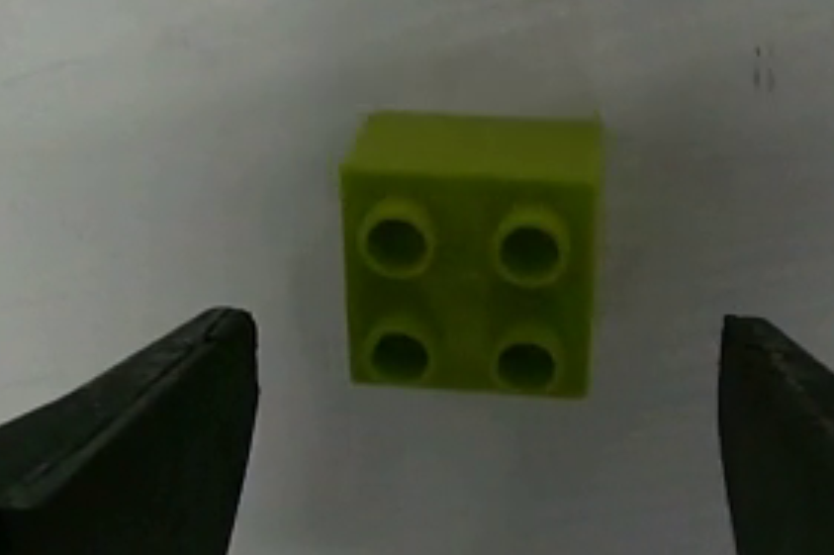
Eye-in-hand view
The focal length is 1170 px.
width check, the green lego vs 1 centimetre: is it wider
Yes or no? yes
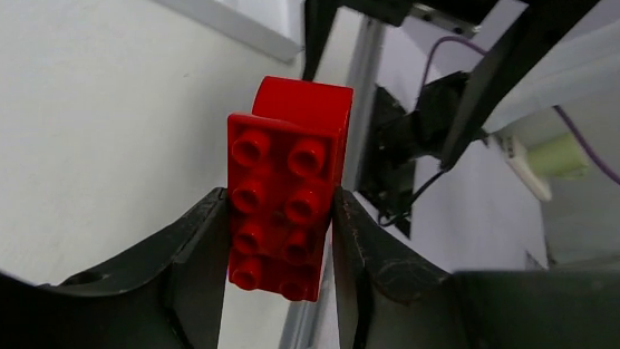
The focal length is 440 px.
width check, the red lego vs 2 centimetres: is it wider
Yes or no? yes
